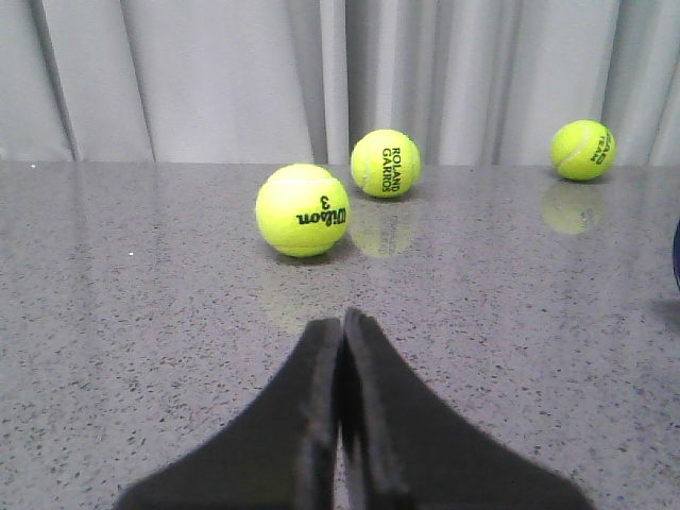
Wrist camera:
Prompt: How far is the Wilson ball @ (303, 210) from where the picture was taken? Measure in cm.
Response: 34.4 centimeters

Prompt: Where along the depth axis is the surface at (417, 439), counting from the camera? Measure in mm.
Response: 65 millimeters

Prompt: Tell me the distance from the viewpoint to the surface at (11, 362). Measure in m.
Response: 0.262 meters

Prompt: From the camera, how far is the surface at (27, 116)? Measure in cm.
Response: 61.0 centimeters

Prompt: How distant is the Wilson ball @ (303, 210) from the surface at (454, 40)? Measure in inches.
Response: 13.6 inches

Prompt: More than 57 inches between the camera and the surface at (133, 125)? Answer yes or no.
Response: No

